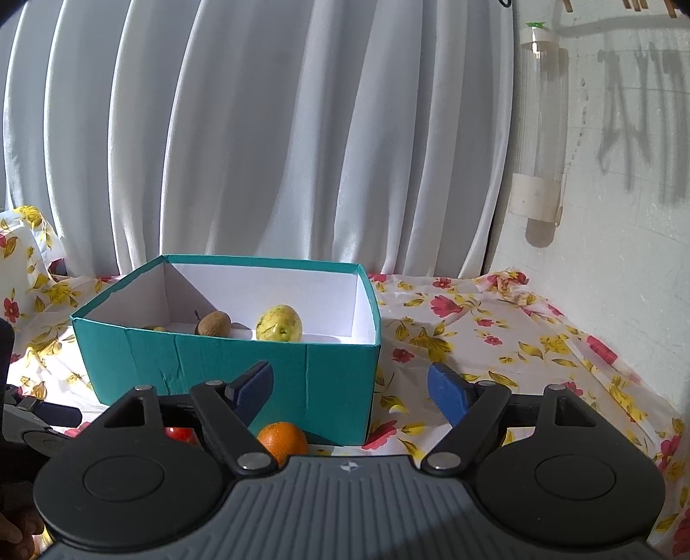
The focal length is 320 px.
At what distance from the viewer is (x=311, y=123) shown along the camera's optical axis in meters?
0.531

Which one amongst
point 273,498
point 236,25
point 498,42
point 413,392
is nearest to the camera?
point 273,498

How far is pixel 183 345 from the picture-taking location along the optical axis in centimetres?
21.9

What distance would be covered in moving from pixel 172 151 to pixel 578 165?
0.733 m

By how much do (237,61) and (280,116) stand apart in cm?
14.0

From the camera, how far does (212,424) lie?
0.220 ft

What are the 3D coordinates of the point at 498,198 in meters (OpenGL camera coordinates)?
(0.345, 0.211, -0.664)

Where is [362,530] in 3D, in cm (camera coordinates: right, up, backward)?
(0.2, -3.7, -3.9)

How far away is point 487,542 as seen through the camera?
3.4 cm

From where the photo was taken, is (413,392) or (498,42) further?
(498,42)

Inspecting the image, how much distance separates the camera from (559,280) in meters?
0.528

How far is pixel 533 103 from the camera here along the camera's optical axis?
1.635 ft

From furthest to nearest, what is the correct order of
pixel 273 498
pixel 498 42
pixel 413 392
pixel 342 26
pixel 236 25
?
pixel 498 42, pixel 342 26, pixel 236 25, pixel 413 392, pixel 273 498

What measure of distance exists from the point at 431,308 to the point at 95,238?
70.2 centimetres

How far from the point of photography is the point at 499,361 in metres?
0.415

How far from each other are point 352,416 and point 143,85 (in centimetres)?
62.0

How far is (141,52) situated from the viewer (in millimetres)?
364

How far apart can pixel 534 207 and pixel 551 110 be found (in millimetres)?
217

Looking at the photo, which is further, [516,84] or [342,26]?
[516,84]

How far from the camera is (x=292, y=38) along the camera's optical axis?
0.455 m

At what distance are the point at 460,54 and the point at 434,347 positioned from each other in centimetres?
57.6

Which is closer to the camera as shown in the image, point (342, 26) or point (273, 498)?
point (273, 498)

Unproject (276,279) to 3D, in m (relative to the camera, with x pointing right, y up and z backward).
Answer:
(-0.096, 0.014, -0.419)
